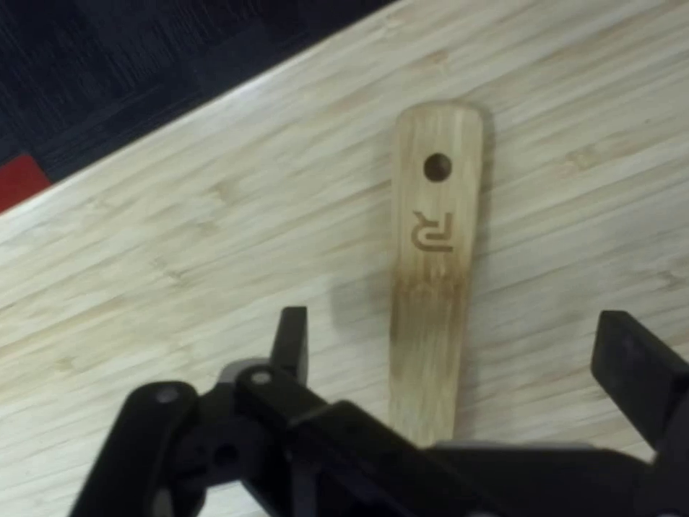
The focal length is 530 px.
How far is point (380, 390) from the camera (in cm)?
20.2
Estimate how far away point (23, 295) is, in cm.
19.4
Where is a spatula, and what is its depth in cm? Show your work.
Pixel: (431, 288)
Edge pixels: (392, 269), (470, 275)
Apparent size = sqrt((470 - 392)^2 + (275 - 269)^2) = 78 px
Physical size: about 2.3 cm
Distance = focal length * physical size / apparent size = 530 * 2.3 / 78 = 15.6 cm
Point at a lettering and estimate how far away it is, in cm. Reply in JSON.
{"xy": [433, 232], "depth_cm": 15.3}
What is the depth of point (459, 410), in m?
0.20
